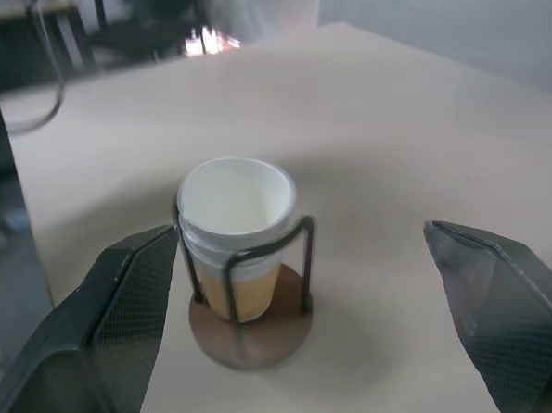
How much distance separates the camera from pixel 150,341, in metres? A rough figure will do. 0.08 metres.
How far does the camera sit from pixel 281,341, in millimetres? 279 millimetres.
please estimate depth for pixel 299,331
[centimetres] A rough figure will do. 28 centimetres.
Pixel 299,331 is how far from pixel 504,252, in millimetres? 230 millimetres.
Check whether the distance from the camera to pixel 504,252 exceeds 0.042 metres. Yes.
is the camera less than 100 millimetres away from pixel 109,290 Yes.
